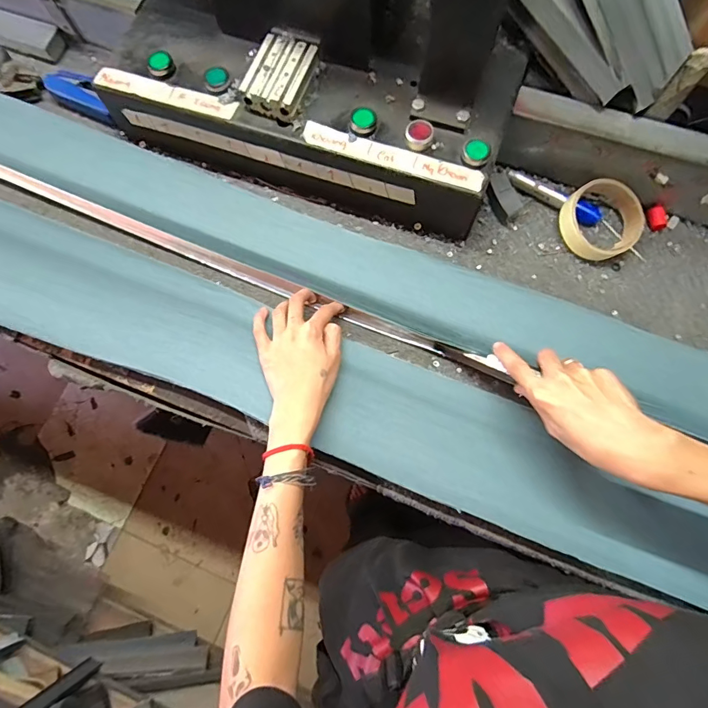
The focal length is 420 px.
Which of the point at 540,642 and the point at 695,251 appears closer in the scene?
the point at 540,642

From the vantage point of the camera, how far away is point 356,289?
18.55 inches

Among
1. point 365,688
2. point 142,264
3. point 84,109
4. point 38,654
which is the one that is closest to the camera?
point 365,688

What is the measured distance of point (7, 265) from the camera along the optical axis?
492mm

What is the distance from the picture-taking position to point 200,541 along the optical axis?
139.4cm

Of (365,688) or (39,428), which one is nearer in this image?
(365,688)

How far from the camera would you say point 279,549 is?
1.131 ft

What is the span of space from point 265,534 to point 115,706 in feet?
2.562

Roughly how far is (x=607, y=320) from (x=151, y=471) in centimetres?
146.1

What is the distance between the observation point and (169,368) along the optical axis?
1.476 ft

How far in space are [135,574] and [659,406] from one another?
1.472 m

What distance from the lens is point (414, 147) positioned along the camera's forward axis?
0.437 metres

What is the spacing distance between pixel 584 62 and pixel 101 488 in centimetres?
166.3

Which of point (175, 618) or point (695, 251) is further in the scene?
point (175, 618)

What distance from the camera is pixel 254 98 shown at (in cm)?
44.3

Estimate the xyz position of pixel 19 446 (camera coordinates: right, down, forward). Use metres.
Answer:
(-1.184, 0.328, 1.498)

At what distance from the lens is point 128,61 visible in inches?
19.49

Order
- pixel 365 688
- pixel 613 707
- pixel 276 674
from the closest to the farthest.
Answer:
pixel 613 707, pixel 276 674, pixel 365 688

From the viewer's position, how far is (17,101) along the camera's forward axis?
55.9 centimetres

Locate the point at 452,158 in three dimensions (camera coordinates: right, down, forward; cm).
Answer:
(10.3, -20.5, 44.3)

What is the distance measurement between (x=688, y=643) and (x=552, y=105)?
48.5 centimetres

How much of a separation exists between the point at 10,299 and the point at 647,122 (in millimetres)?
719

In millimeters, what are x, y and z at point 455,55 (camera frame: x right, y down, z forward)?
(96, -280, 398)
